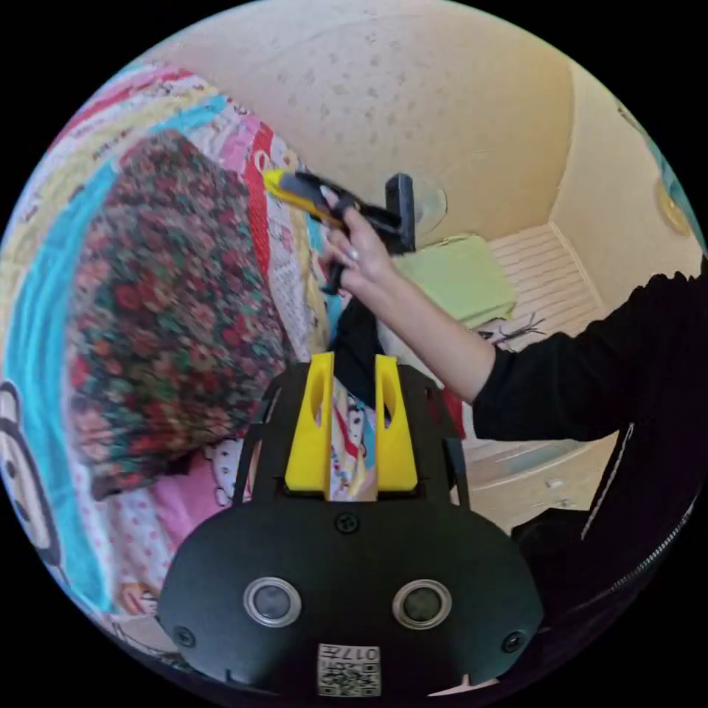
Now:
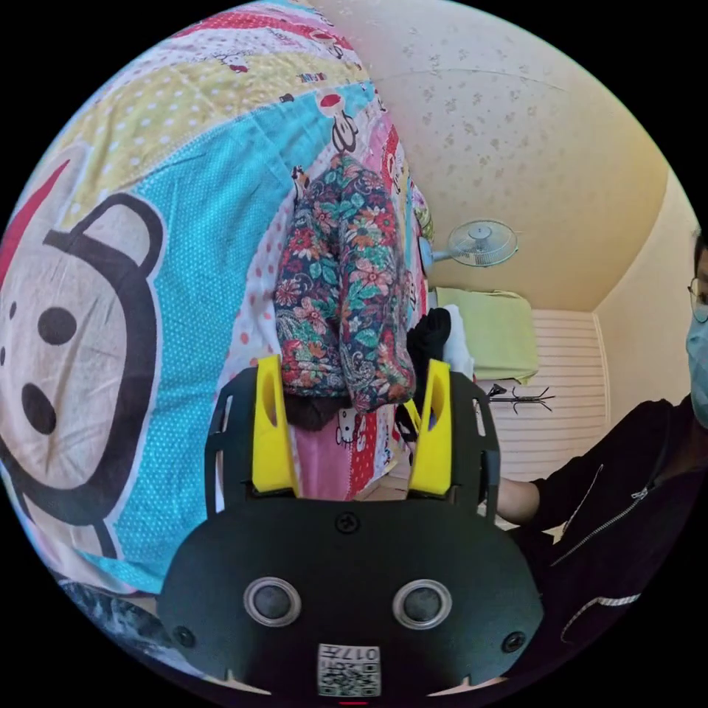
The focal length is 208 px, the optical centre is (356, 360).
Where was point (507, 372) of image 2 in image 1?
[488, 313]
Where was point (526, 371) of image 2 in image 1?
[506, 305]
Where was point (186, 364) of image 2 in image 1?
moved
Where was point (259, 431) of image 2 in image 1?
moved
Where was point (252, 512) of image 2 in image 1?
on the gripper
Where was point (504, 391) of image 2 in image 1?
[492, 334]
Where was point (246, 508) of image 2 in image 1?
on the gripper
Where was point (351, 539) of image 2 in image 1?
on the gripper
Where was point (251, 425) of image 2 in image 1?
moved
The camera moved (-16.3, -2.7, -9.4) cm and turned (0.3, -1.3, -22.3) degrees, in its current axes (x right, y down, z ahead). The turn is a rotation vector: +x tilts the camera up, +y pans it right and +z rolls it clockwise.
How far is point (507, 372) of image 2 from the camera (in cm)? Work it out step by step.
Match in image 1: (488, 313)
Lens distortion: too large to triangulate
Estimated depth ~ 161.0 cm
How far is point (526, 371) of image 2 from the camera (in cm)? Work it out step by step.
Match in image 1: (506, 305)
Lens distortion: too large to triangulate
Estimated depth ~ 156.6 cm
